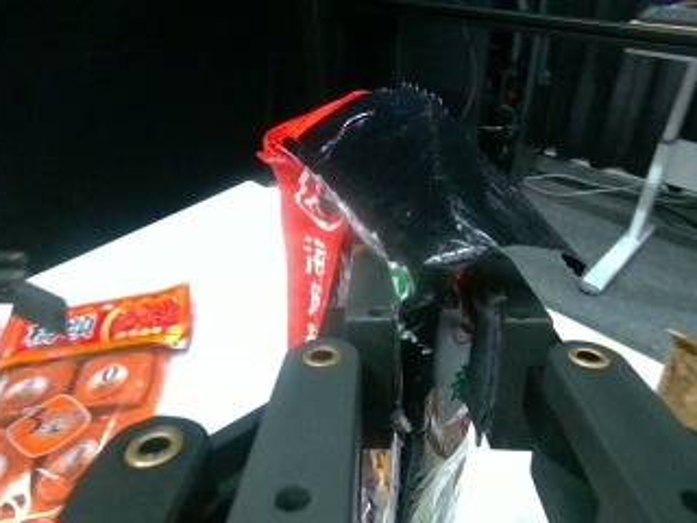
distance from camera to the spot at [517, 77] in cm?
about 192.5 centimeters
The spot at [210, 388]: more than 20 centimeters from the lens or not?
yes
Estimate the distance between the camera and the spot at [689, 164]. Answer in cm.
about 140.4 centimeters
The spot at [271, 271] is how far from the camera in cm?
about 58.6 centimeters
what depth is the spot at [81, 173] at
Answer in cm.
about 117.0 centimeters
Is the spot at [619, 236] set back farther from the camera than the spot at [16, 33]?
yes
Distance of the spot at [210, 388] relative to the spot at [81, 173] in cm?
about 94.1 centimeters
